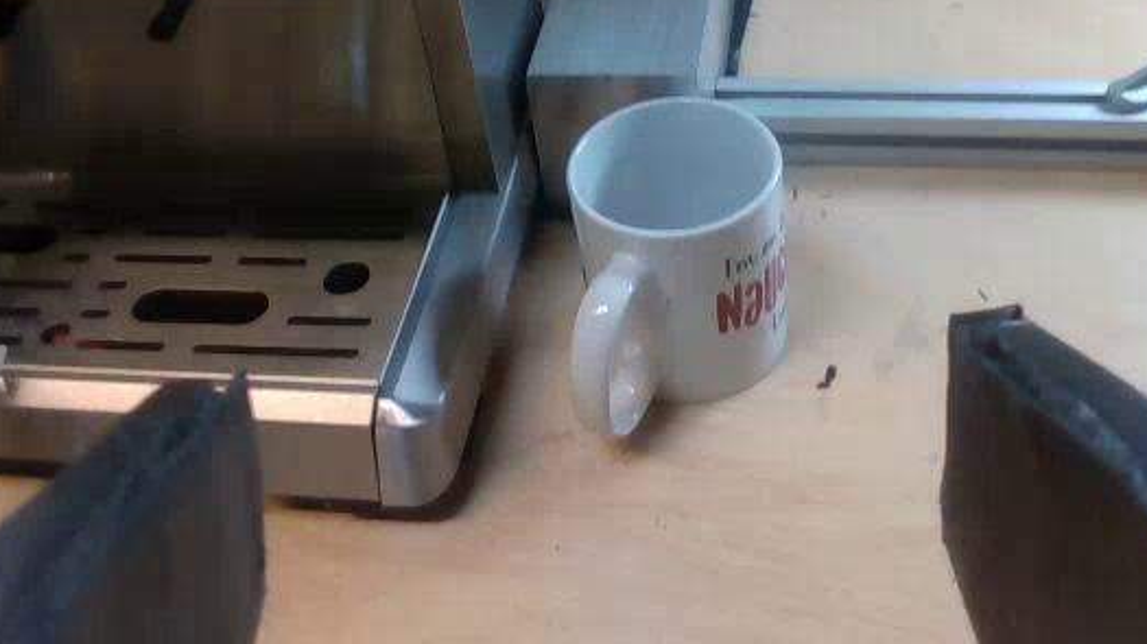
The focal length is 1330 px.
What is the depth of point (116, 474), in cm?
8.9
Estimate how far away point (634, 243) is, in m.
0.478
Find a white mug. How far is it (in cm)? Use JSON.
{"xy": [671, 175], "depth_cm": 54.7}
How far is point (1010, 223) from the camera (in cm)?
58.7
